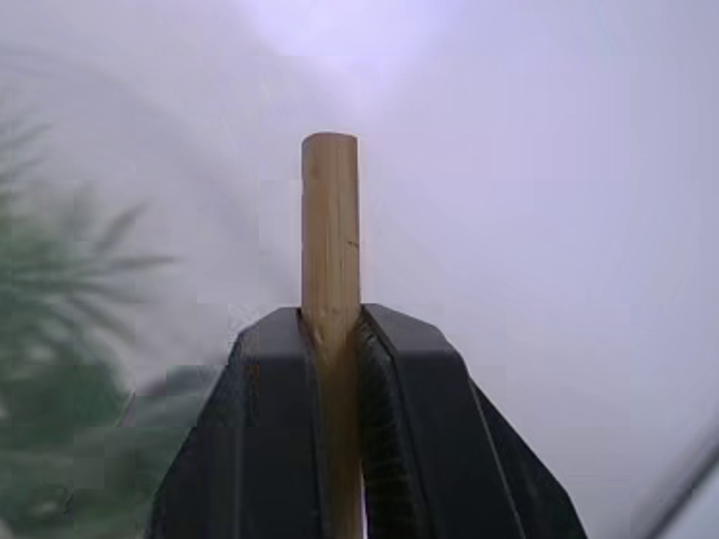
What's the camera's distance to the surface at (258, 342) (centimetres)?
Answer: 8.4 cm
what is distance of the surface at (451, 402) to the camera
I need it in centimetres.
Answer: 7.4 cm
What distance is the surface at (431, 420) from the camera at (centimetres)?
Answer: 7.2 cm
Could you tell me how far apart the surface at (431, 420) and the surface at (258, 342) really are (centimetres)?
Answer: 2.3 cm
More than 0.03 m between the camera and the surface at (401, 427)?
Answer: Yes
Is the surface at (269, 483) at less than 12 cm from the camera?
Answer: Yes
